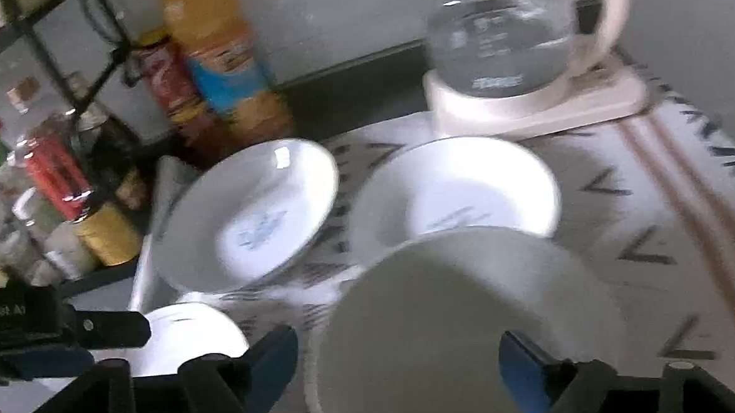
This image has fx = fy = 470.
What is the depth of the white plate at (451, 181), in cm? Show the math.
Real size: about 18.2 cm
Opposite edges: (352, 210), (555, 178)
Size in pixels = sqrt((555 - 352)^2 + (210 - 178)^2) = 206 px
Depth = focal length * real size / size in pixels = 470 * 18.2 / 206 = 41.5 cm
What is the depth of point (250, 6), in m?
0.508
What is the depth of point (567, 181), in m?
0.412
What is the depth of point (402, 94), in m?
0.573
